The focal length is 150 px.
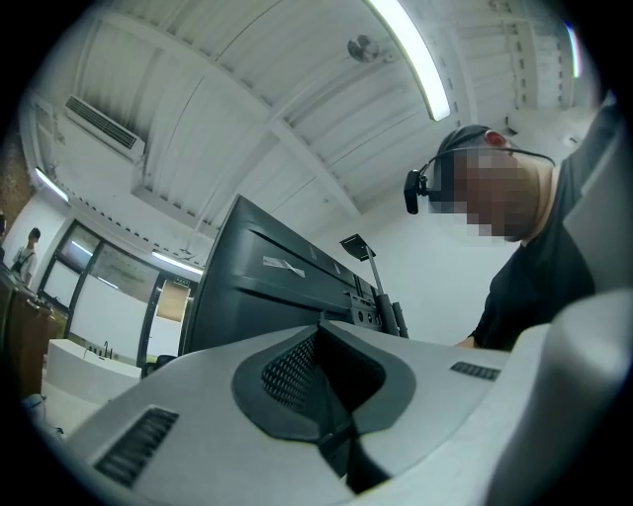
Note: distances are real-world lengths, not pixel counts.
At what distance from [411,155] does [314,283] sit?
1898 millimetres

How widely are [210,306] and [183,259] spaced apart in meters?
3.230

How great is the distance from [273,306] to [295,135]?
1.415 meters

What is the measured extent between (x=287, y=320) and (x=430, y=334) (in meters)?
1.380

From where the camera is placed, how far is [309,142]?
4.190ft

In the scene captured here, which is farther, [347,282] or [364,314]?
[347,282]

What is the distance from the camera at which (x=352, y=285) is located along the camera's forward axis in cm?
64.1

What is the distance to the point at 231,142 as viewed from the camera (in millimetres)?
1162

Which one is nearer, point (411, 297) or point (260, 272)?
point (260, 272)

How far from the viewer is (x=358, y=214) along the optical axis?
190.7 centimetres

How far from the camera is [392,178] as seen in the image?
1.651m

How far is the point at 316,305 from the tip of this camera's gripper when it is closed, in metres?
0.293

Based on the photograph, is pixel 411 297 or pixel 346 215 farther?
pixel 346 215

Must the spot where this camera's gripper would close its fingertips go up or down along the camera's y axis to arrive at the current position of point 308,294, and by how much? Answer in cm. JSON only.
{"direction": "down", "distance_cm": 6.0}

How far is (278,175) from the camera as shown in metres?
1.540

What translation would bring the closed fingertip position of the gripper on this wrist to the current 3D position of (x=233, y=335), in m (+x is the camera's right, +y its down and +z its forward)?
(-0.143, 0.082, 0.090)

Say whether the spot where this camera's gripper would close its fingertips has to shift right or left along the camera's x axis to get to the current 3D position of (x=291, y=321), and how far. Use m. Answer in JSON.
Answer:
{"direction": "left", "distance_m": 0.066}

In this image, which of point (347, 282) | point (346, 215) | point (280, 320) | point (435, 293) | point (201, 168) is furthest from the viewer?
point (346, 215)

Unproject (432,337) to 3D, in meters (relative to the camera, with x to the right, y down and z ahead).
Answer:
(0.979, 0.742, 0.982)

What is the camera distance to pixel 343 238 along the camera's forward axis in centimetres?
193.2

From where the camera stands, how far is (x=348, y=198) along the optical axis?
169.7 cm

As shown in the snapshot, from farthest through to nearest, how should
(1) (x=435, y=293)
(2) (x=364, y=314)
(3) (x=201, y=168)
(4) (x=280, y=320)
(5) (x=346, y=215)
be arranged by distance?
(5) (x=346, y=215) > (3) (x=201, y=168) > (1) (x=435, y=293) > (2) (x=364, y=314) > (4) (x=280, y=320)

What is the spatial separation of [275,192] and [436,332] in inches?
87.43

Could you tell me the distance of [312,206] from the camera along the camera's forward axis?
193.9 centimetres

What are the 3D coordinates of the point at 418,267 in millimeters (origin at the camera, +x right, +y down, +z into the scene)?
(968, 156, 1271)

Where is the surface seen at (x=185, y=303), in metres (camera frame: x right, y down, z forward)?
(-2.974, 1.183, 2.568)

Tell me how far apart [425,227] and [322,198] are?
1.253m
